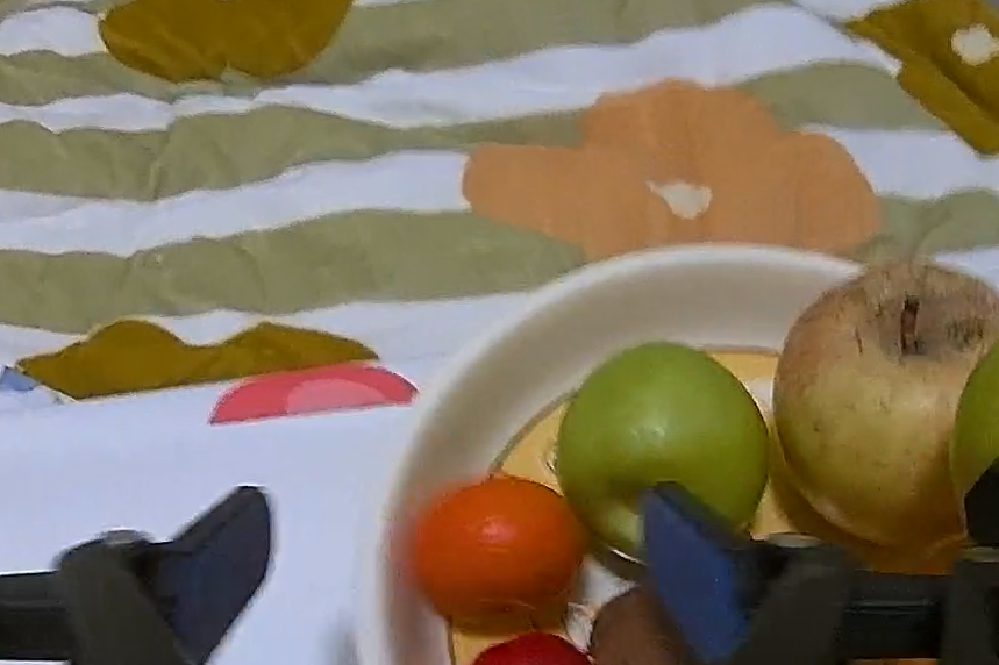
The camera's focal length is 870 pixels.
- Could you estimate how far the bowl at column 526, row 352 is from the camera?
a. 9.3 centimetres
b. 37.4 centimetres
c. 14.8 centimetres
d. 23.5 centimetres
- d
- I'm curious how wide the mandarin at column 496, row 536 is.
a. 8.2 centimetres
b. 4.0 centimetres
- b
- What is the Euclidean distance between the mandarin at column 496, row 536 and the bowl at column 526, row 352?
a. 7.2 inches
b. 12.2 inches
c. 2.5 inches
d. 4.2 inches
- c
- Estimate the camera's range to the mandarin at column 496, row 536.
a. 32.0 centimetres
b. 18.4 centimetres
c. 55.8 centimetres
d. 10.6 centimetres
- b
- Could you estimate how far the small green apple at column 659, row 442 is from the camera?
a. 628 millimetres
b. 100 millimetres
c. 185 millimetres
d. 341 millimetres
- c
